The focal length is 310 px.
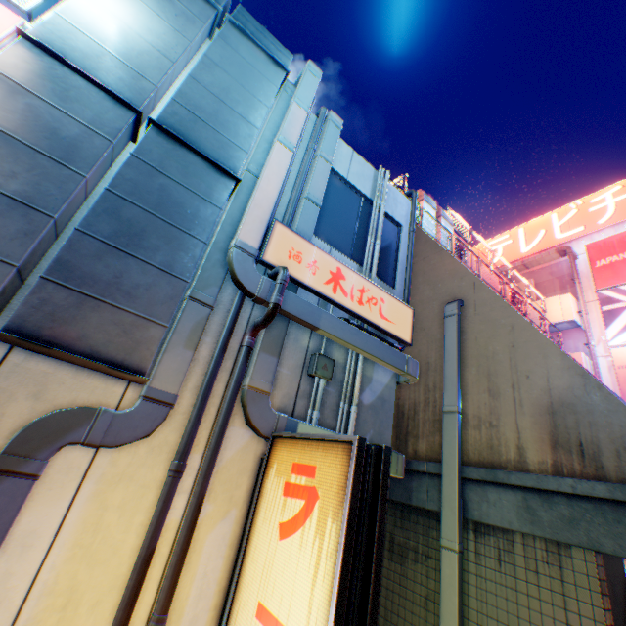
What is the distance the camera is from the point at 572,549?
3.97 metres

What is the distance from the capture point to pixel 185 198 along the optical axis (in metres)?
3.34

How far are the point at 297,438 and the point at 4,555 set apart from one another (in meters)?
2.28

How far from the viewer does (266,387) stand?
356cm

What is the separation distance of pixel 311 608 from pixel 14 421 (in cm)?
263

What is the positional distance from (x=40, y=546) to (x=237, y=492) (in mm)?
1572

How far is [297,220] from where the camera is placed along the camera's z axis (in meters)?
4.57

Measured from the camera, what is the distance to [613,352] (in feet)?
68.1

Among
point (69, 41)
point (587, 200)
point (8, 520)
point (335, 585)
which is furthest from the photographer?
point (587, 200)

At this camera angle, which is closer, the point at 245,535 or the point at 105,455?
the point at 105,455

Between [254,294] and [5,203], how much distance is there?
7.16ft

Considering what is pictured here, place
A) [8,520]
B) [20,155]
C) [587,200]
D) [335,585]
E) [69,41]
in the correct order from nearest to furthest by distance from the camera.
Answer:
1. [335,585]
2. [8,520]
3. [20,155]
4. [69,41]
5. [587,200]

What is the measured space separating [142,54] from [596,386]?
284 inches

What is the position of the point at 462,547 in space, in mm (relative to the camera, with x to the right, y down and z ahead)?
(2306, 3622, 4840)

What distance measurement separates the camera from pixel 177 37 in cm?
386

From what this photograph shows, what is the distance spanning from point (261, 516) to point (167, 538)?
2.82 ft

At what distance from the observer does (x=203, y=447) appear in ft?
10.6

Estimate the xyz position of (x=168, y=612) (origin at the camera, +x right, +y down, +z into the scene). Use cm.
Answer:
(-118, 246, 257)

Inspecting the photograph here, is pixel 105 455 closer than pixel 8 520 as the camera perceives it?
No

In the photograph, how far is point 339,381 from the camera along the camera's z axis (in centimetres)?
449

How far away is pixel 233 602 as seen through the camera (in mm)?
2719

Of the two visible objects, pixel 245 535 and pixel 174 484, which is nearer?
pixel 174 484

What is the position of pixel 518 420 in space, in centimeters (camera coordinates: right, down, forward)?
(334, 174, 508)
